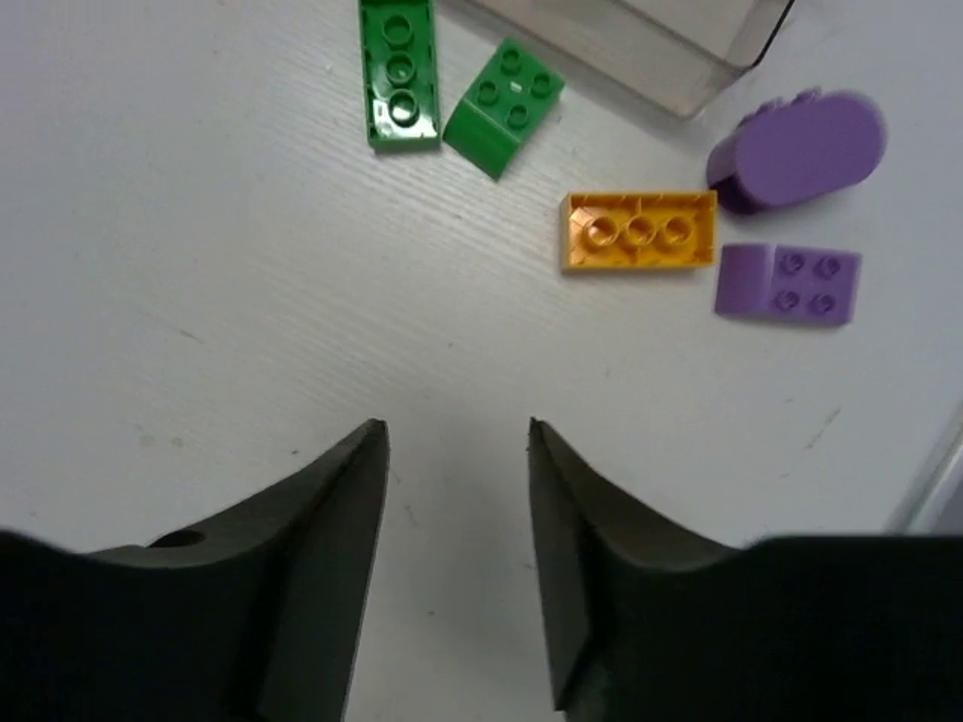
the yellow lego @ (613, 232) measured width: 3.2 cm
the yellow lego @ (613, 232) range from camera: 25.8 cm
length (the yellow lego @ (613, 232)): 6.6 cm
